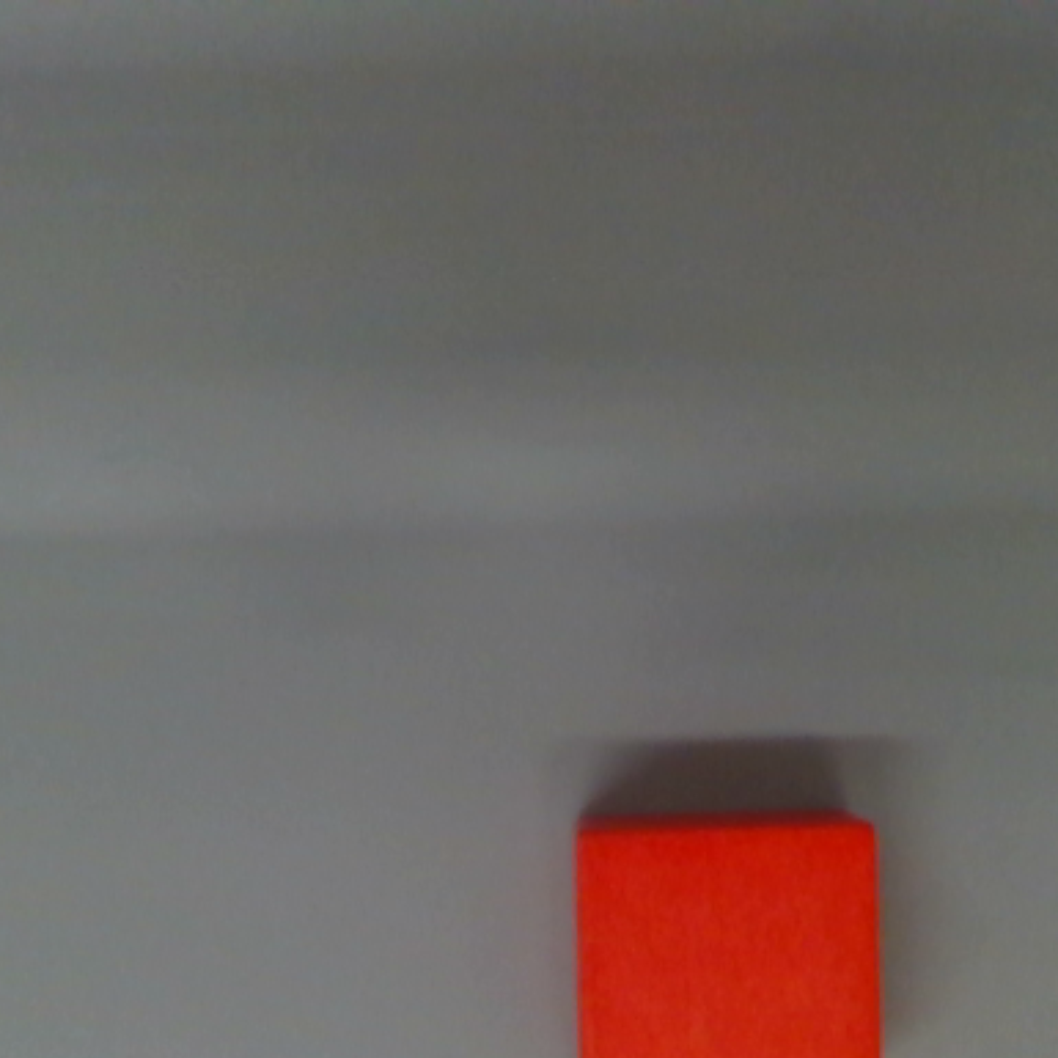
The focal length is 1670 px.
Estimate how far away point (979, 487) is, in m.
0.269
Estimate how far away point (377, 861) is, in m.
0.269
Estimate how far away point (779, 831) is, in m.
0.251
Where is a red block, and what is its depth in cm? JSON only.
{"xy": [726, 932], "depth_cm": 25.0}
